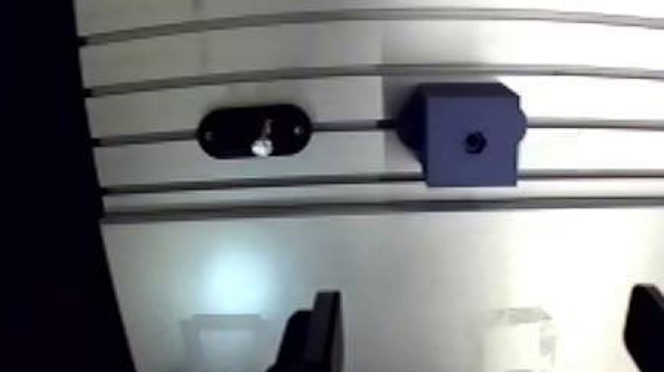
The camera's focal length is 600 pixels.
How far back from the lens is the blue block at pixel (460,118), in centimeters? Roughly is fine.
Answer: 45 centimeters
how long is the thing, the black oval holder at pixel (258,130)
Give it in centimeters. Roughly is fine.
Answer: 11 centimeters
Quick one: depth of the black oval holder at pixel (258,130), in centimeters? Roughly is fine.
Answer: 51 centimeters
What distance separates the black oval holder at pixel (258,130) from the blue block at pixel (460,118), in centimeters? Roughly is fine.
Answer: 18 centimeters
